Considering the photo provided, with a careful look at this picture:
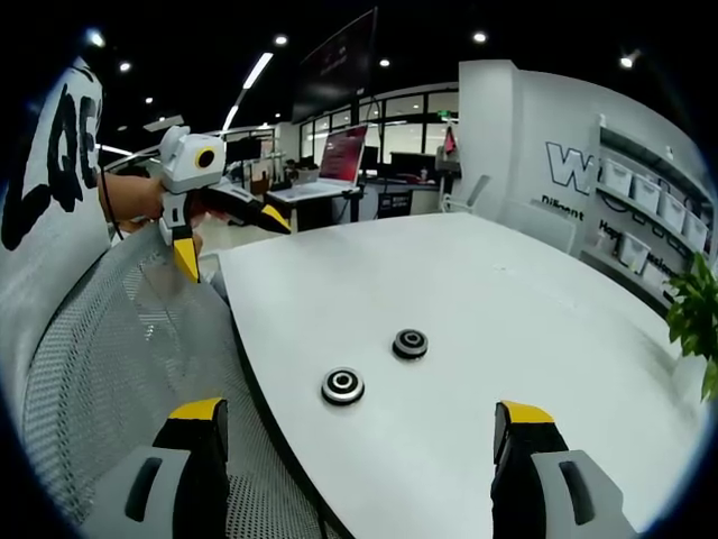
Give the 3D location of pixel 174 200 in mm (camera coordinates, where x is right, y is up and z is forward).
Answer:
(-218, 102, 201)

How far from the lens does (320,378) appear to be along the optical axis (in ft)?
0.81

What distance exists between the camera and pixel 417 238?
0.68 m

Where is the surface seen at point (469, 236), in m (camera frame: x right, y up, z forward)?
(0.383, 0.180, 0.765)

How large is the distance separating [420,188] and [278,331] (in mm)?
2227

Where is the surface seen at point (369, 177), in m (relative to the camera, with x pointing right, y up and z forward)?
(0.086, 1.091, 2.199)

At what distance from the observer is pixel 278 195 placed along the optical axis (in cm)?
72.5

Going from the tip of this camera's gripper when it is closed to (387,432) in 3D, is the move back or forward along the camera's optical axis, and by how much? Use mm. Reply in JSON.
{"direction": "forward", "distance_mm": 69}

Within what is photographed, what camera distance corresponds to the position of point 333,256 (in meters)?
0.53

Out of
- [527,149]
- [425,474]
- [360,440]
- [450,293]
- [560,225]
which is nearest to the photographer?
[425,474]

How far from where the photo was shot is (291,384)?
237 mm

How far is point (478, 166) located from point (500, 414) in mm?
2502

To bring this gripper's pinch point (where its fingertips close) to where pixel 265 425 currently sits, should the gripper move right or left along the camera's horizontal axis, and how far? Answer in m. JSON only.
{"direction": "left", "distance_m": 0.101}

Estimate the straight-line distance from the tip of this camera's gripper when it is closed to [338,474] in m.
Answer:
0.10

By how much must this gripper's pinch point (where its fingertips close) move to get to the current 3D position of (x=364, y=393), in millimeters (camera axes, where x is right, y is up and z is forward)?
(-1, -51, 109)

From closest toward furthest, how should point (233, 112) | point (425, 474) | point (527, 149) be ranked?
point (425, 474), point (527, 149), point (233, 112)

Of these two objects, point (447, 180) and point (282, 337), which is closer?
point (282, 337)

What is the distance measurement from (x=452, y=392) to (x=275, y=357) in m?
0.21

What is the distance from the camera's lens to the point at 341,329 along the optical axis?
1.056 feet

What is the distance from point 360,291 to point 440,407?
240mm

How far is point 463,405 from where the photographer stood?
21.8 centimetres

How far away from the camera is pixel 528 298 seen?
417mm

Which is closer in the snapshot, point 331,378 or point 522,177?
point 331,378

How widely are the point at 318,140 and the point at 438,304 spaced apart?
509.9cm

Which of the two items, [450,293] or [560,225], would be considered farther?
[560,225]

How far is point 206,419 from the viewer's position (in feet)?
0.25

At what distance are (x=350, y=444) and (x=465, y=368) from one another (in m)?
0.17
